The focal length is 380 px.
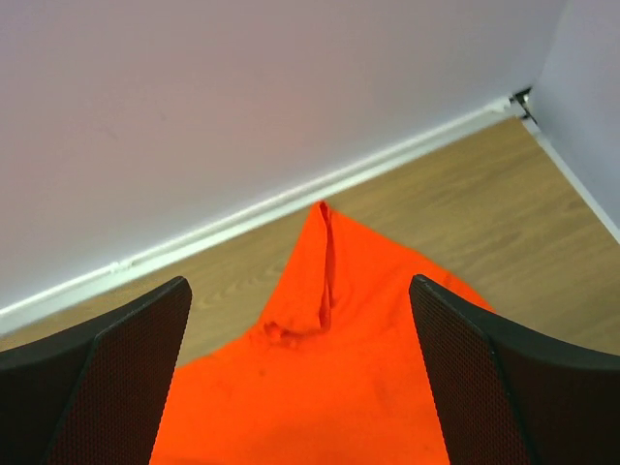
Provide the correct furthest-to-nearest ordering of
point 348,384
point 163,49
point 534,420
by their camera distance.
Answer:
point 348,384 → point 163,49 → point 534,420

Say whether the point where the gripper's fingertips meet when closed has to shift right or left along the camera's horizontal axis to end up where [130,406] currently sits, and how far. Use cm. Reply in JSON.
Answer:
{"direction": "left", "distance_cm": 4.3}

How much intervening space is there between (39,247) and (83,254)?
0.046 meters

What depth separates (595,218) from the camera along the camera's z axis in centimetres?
37.0

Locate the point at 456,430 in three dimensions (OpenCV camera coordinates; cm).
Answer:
(4.0, 5.4, 10.3)

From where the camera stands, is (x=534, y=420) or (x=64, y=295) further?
(x=64, y=295)

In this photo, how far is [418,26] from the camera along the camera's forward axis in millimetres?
329

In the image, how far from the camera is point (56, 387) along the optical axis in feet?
0.241

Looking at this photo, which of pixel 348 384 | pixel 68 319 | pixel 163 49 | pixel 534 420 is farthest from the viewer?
pixel 68 319

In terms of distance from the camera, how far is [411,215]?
41.4cm

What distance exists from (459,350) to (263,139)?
0.323 meters

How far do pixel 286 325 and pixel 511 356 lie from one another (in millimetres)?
322

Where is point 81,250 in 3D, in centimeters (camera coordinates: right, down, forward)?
(-26.8, 1.8, 43.8)

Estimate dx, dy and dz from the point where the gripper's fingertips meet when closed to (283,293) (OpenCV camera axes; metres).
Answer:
(-0.025, 0.042, 0.251)

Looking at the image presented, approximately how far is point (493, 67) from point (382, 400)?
361 millimetres

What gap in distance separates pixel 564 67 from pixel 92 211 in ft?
1.691

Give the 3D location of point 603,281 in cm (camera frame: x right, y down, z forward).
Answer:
(26.8, 4.3, 34.7)

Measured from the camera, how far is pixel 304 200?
45.2 cm

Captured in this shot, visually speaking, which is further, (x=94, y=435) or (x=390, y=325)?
(x=390, y=325)

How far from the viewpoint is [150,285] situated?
0.453 m

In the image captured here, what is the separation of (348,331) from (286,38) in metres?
0.269

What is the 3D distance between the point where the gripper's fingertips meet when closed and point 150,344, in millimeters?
57

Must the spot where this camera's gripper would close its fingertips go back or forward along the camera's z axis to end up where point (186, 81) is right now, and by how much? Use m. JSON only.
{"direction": "forward", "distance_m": 0.151}

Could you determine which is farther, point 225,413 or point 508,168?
point 508,168

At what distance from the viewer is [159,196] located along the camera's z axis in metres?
0.403

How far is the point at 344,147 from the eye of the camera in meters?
0.438

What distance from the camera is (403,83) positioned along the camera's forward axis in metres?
0.381
